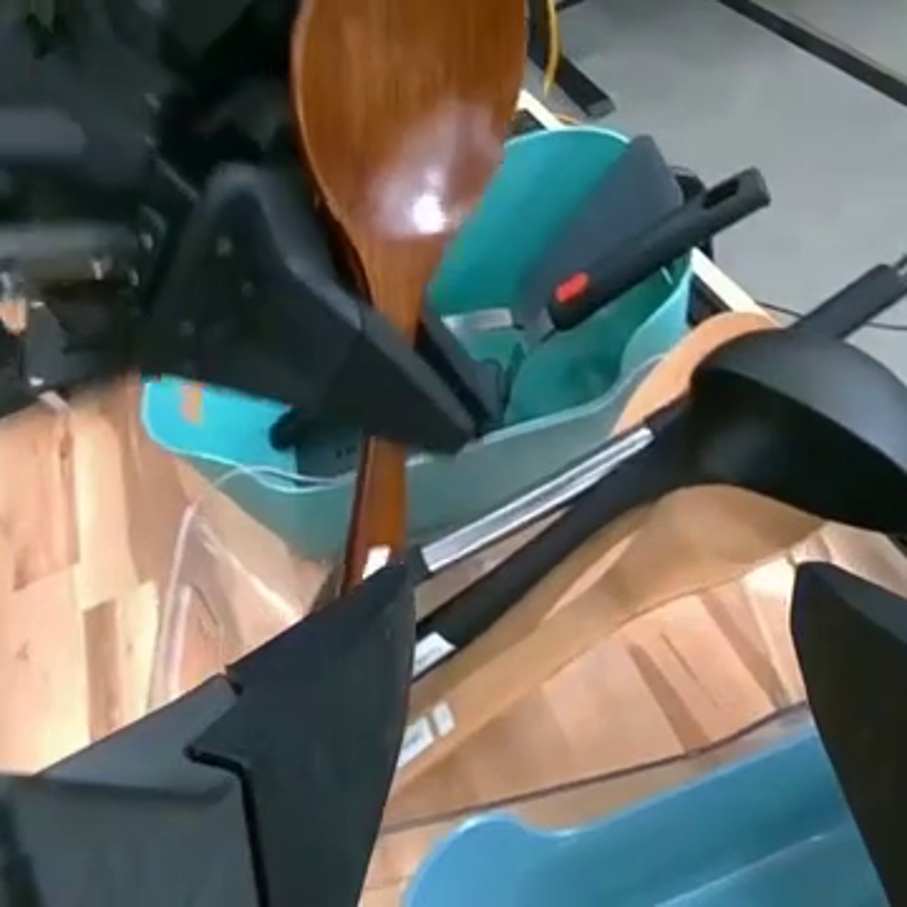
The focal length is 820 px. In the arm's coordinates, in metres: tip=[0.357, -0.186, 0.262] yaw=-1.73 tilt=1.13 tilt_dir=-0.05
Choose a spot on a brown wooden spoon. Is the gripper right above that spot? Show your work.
Brown wooden spoon: pixel (401, 127)
Going straight down, the gripper lands: below the image
Offset right in the image ≈ -0.039 m
Offset up in the image ≈ 0.120 m
Image right, in the arm's axes = (cos(yaw), sin(yaw)) = (cos(-1.73), sin(-1.73)) = (-0.159, -0.987)
Image up, in the arm's axes = (-sin(yaw), cos(yaw)) = (0.987, -0.159)
Move = offset right × image right + offset up × image up = -0.039 × (-0.159, -0.987) + 0.120 × (0.987, -0.159) = (0.125, 0.019) m
New position = tip + move = (0.357, -0.186) + (0.125, 0.019) = (0.482, -0.167) m
Length of the move = √(0.125² + 0.019²) = 0.126 m
Lined up (within 0.02 m)? 0.126 ≥ 0.02, so no
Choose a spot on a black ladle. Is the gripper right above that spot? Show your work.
Black ladle: pixel (815, 429)
Going straight down, the gripper lands: below the image
Offset right in the image ≈ 0.050 m
Offset up in the image ≈ 0.108 m
Image right, in the arm's axes = (cos(yaw), sin(yaw)) = (cos(-1.73), sin(-1.73)) = (-0.159, -0.987)
Image up, in the arm's axes = (-sin(yaw), cos(yaw)) = (0.987, -0.159)
Move = offset right × image right + offset up × image up = 0.050 × (-0.159, -0.987) + 0.108 × (0.987, -0.159) = (0.099, -0.067) m
New position = tip + move = (0.357, -0.186) + (0.099, -0.067) = (0.456, -0.253) m
Length of the move = √(0.099² + (-0.067)²) = 0.120 m
Lined up (within 0.02 m)? 0.120 ≥ 0.02, so no
